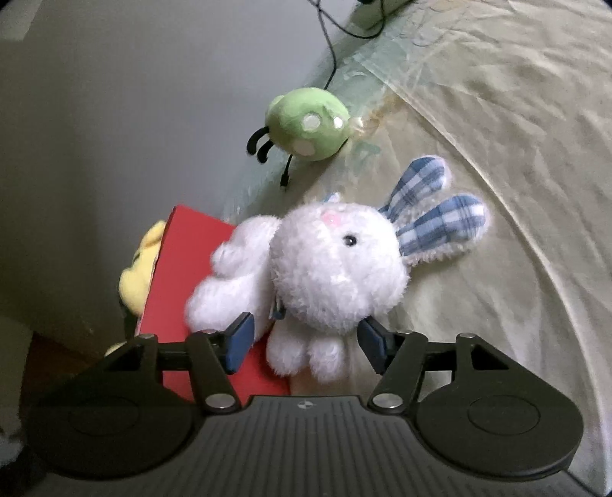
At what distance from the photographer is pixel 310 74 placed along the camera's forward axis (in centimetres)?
49.9

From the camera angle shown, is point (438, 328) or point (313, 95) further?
point (313, 95)

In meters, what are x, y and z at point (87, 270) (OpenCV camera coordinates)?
(-0.908, 0.095, 0.931)

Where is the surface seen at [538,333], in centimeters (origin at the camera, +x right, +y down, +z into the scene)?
(9.8, 3.6, 8.7)

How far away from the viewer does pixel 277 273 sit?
0.135 m

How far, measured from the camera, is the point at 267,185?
46.7cm

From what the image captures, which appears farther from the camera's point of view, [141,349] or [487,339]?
[487,339]

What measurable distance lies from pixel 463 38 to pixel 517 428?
0.273m

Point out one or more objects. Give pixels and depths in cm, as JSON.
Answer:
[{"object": "red box", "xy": [180, 275], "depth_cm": 22.7}, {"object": "white plush rabbit", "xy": [337, 275], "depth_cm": 13.2}]

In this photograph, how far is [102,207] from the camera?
71.2cm

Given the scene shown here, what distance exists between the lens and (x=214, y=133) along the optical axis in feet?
1.949

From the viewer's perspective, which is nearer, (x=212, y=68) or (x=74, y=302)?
(x=212, y=68)

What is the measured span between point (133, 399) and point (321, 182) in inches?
11.05

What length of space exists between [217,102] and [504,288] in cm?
61.1

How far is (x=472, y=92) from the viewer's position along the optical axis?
155 mm

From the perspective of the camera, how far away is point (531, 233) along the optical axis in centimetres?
10.4

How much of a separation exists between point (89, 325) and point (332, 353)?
1812mm

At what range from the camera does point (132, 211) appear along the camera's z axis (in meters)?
0.737
